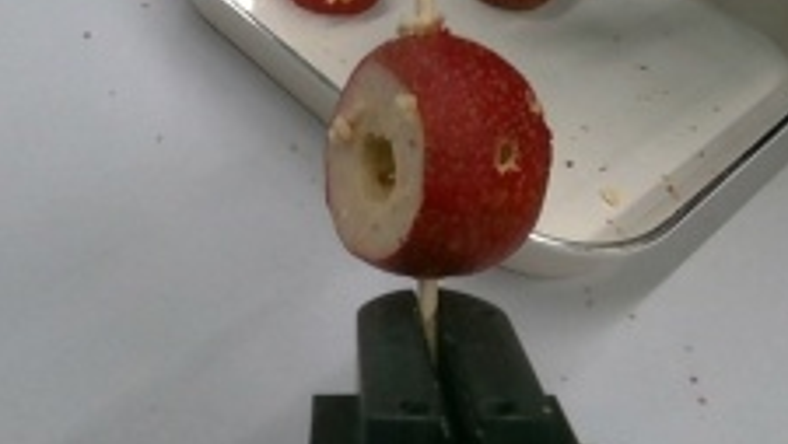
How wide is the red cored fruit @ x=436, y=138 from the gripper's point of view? Approx. 2.6cm.
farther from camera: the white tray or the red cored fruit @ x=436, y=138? The white tray.
